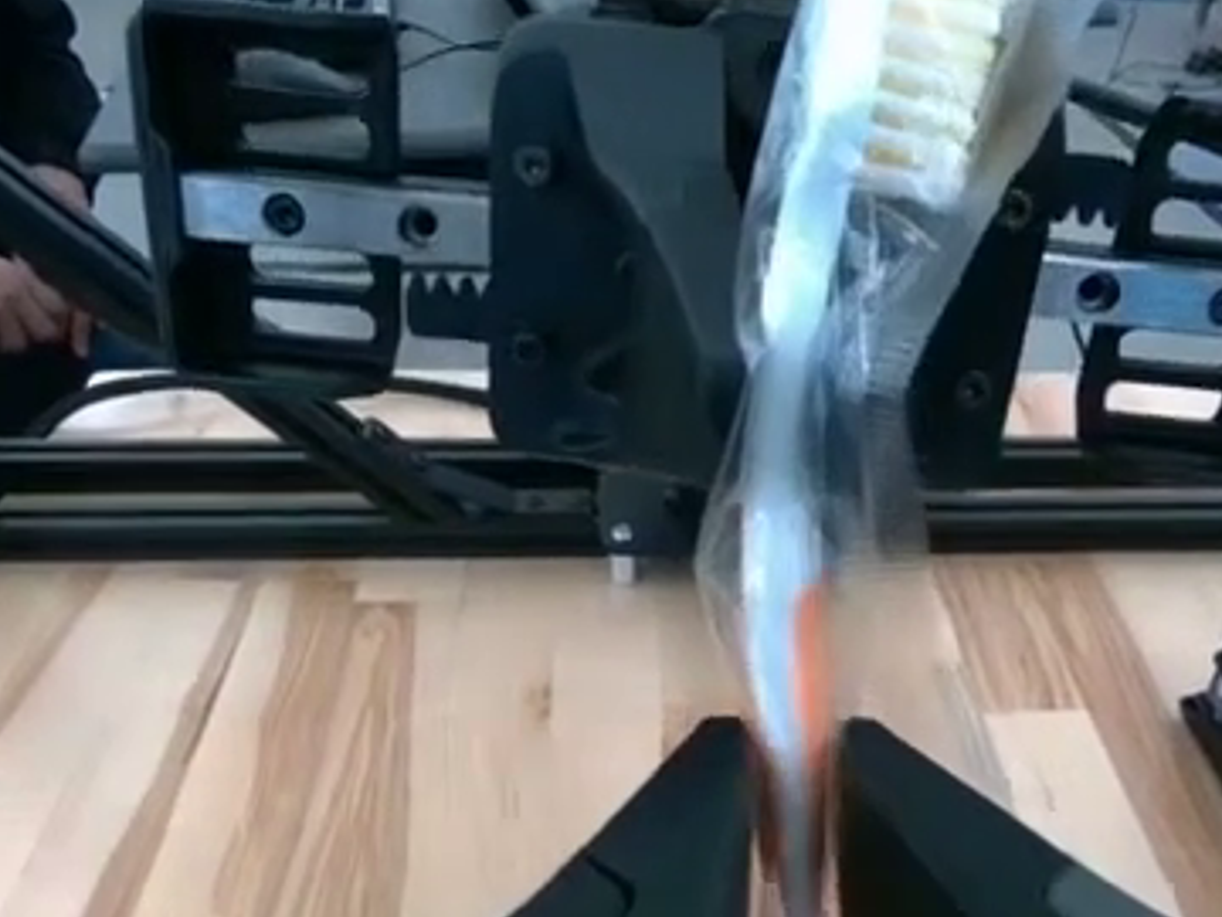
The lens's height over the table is 13 inches.
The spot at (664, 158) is 11 inches above the table.
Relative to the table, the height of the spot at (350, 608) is 0 inches.
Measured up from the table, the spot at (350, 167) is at 10 inches.
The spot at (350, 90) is 11 inches above the table.
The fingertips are 9 inches off the table.
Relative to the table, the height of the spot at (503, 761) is 0 inches.
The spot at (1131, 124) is 11 inches above the table.
